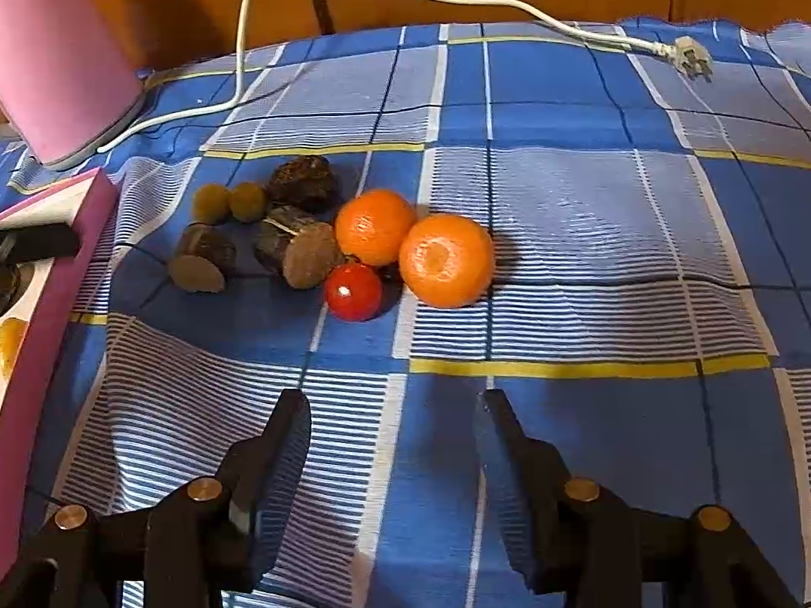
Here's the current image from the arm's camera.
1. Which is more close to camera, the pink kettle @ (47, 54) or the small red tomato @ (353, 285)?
small red tomato
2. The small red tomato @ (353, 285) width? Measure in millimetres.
26
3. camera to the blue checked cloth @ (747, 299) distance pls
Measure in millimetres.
180
